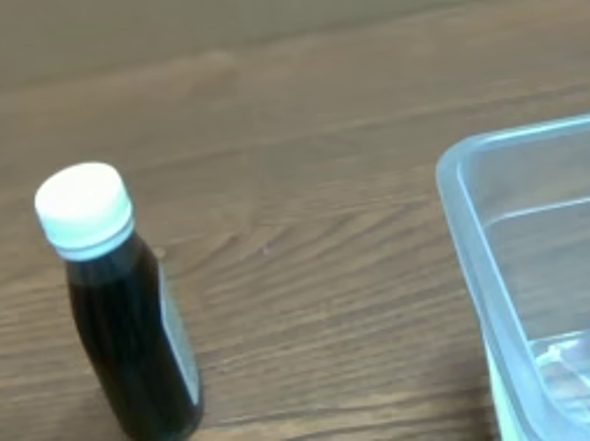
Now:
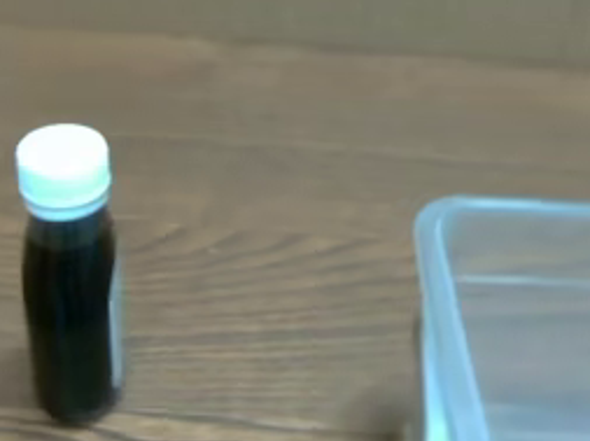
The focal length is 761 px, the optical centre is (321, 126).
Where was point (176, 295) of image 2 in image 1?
[238, 302]
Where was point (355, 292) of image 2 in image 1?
[414, 258]
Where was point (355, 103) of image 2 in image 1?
[380, 73]
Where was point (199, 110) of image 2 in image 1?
[228, 119]
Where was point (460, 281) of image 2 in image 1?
[498, 221]
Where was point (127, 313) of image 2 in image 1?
[195, 331]
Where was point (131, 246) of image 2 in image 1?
[187, 266]
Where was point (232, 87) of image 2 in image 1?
[256, 89]
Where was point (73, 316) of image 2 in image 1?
[131, 346]
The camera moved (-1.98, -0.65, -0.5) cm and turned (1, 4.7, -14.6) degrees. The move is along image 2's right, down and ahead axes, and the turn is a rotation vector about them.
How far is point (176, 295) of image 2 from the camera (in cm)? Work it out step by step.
Same point in image 1: (238, 302)
Lens distortion: small
Corrected for the turn = (238, 302) rotated by (-1, -4.7, 14.6) degrees = (130, 283)
Disparity in x = 130 - 176 = -46 px
Pixels from centre = 130 - 321 = -191 px
Depth = (focal length × move right - pixels from centre × move ahead) / disparity = (761 × (-1.98) - (-191) × (-0.5)) / (-46) = (-1506.78 - 95.5) / (-46) = -1602.28 / (-46) = 34.8 cm
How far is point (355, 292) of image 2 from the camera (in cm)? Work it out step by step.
Same point in image 1: (414, 258)
Lens distortion: small
Corrected for the turn = (414, 258) rotated by (-1, -4.7, 14.6) degrees = (314, 282)
Disparity in x = 314 - 355 = -41 px
Pixels from centre = 314 - 321 = -7 px
Depth = (focal length × move right - pixels from centre × move ahead) / disparity = (761 × (-1.98) - (-7) × (-0.5)) / (-41) = (-1506.78 - 3.5) / (-41) = -1510.28 / (-41) = 36.8 cm
